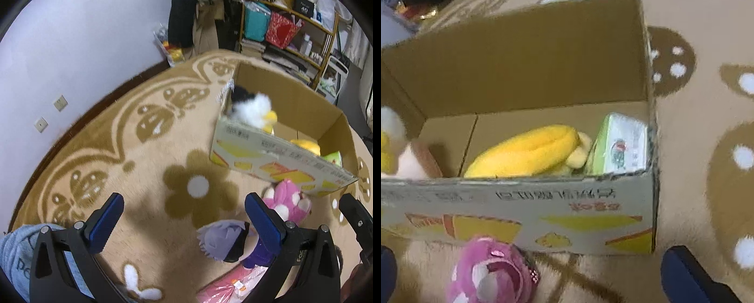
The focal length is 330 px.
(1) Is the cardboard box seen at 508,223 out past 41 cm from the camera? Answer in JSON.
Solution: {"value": false}
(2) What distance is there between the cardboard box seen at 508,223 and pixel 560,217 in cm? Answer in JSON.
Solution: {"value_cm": 3.4}
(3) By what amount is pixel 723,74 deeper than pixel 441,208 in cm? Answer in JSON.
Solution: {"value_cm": 11.0}
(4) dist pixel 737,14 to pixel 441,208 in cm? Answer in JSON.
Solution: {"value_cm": 38.6}
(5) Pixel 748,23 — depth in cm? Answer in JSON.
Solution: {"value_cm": 33.3}
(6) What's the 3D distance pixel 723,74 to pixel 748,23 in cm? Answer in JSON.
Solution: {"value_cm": 10.8}
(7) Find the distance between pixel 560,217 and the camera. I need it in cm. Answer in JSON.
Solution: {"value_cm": 17.3}
